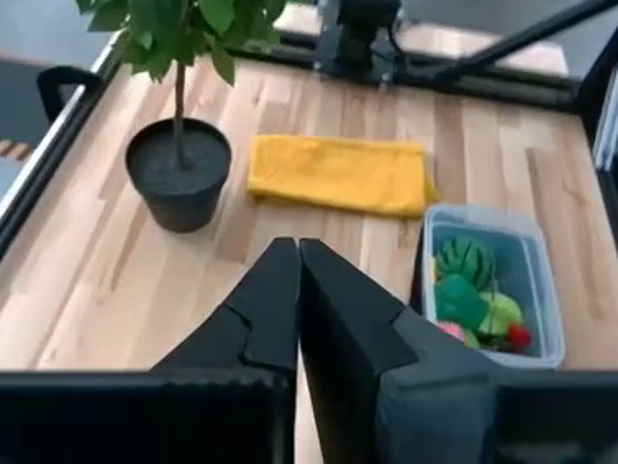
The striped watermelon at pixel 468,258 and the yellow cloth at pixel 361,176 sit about 19.1 cm from each other.
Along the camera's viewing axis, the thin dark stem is 58.7 cm out.
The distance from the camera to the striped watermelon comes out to 56.8 cm.
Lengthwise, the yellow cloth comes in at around 23.6 cm.
